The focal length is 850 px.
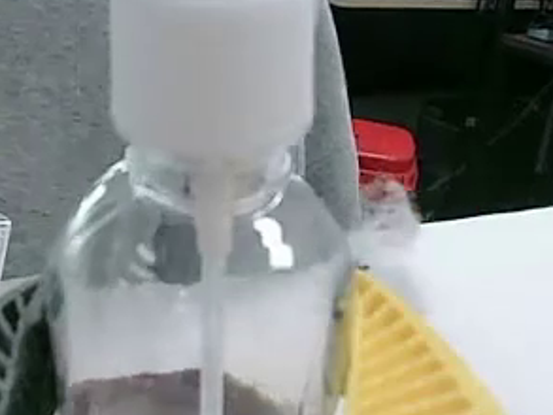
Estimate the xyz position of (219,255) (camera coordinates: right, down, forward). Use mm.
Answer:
(-7, 6, 101)

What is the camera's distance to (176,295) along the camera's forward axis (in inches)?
4.00

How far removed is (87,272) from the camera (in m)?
0.106

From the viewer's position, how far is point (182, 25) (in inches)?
3.43

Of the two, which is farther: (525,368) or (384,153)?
(384,153)

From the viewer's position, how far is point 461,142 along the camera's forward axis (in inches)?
95.09

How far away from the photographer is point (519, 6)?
228.3cm

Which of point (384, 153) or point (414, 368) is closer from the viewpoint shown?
point (414, 368)

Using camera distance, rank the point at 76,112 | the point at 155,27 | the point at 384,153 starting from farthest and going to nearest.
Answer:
1. the point at 384,153
2. the point at 76,112
3. the point at 155,27

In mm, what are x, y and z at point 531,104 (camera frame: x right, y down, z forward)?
(666, -276, 2343)

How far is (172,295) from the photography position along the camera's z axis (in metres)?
0.102

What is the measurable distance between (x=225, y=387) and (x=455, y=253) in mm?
608

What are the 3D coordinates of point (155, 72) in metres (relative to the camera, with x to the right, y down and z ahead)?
(-0.013, -0.014, 0.090)

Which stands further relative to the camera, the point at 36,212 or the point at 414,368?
the point at 36,212

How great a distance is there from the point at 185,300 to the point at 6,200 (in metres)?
0.465

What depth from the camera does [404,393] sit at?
0.330 feet

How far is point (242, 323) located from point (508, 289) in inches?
22.82

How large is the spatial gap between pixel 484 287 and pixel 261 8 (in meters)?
0.589

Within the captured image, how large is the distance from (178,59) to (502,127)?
2.374 metres

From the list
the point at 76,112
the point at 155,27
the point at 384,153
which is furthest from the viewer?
the point at 384,153

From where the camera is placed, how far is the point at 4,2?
0.492 meters

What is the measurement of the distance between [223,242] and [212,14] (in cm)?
2.8

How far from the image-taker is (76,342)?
109 millimetres
